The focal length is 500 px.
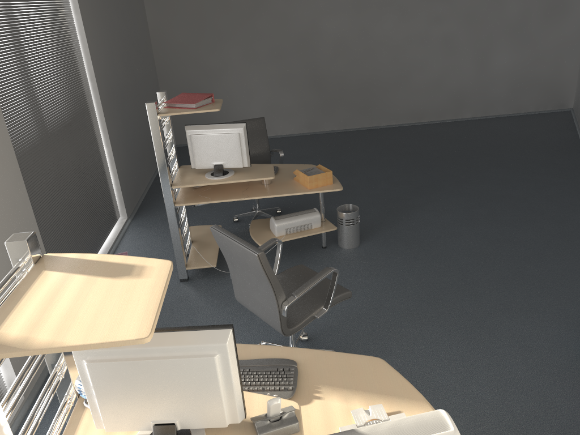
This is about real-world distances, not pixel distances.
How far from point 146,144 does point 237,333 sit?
13.3ft

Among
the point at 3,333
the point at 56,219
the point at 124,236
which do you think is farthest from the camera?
the point at 124,236

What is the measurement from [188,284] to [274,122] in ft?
15.5

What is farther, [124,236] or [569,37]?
[569,37]

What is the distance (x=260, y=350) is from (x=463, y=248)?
2.82m

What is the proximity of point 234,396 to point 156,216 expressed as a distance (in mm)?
4439

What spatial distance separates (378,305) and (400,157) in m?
3.69

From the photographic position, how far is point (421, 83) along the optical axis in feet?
27.5

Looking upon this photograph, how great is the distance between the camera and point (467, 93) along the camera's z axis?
27.9ft

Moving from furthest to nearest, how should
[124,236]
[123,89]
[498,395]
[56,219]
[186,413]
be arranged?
[123,89], [124,236], [56,219], [498,395], [186,413]

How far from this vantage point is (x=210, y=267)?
14.3 feet

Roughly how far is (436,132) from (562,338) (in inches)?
207

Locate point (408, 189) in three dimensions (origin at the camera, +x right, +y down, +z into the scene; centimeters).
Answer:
(141, -33, 597)

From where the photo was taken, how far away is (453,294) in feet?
12.8

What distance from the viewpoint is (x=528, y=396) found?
291 centimetres

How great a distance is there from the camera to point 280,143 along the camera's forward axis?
8.22 metres

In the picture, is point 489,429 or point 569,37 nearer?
point 489,429

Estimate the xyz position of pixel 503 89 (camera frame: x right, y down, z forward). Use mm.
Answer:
(3621, -2169, 8529)

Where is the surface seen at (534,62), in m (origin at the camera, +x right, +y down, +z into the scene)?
(4.07, -2.59, 8.37)

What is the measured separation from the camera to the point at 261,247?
321 centimetres

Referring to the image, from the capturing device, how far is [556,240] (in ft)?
15.0

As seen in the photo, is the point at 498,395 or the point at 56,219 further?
the point at 56,219

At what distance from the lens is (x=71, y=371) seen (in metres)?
1.89
